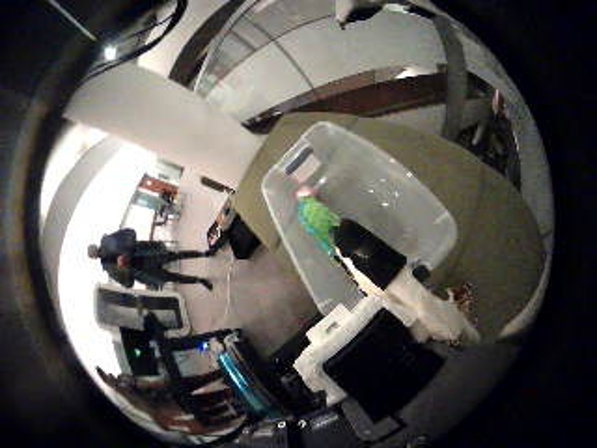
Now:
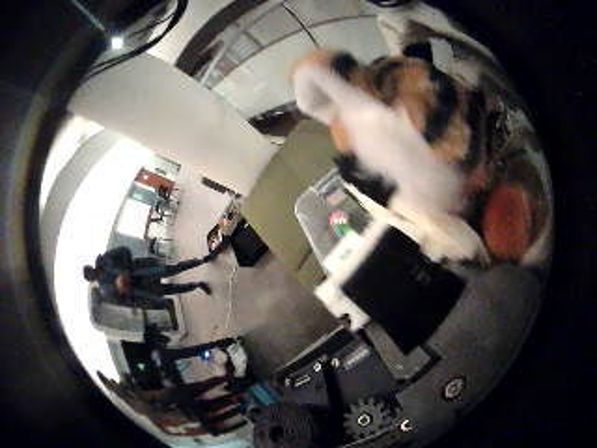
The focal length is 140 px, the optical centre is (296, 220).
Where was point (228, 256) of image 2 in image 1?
[226, 251]
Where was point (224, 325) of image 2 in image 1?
[223, 317]
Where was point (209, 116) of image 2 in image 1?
[200, 119]
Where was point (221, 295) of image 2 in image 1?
[220, 289]
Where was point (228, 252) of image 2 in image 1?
[226, 248]
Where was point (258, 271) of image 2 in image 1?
[253, 263]
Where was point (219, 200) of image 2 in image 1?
[218, 199]
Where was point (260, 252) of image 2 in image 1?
[254, 245]
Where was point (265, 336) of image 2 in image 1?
[260, 326]
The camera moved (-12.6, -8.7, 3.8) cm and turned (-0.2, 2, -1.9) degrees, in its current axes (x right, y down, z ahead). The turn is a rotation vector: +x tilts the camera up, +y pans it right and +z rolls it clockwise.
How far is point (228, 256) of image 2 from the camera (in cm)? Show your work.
In image 1: (226, 251)
Lens distortion: small
Without the rotation = (226, 251) rotated by (0.2, -2, 1.9) degrees = (219, 249)
Parallax in x = 219 - 228 = -9 px, too small to triangulate
Depth: about 161.5 cm
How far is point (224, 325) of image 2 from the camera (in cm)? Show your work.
In image 1: (223, 317)
Lens distortion: too large to triangulate
Depth: about 137.0 cm
